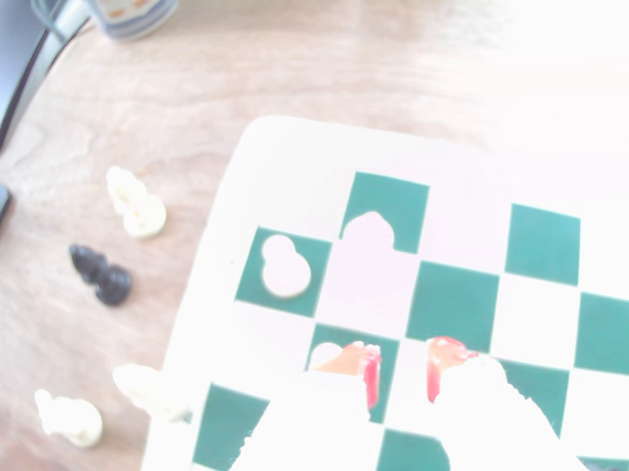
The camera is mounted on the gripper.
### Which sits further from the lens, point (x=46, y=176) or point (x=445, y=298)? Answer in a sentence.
Point (x=46, y=176) is the farther one.

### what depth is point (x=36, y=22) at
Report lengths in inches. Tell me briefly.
13.9 in.

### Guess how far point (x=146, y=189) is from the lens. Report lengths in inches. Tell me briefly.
10.6 in.

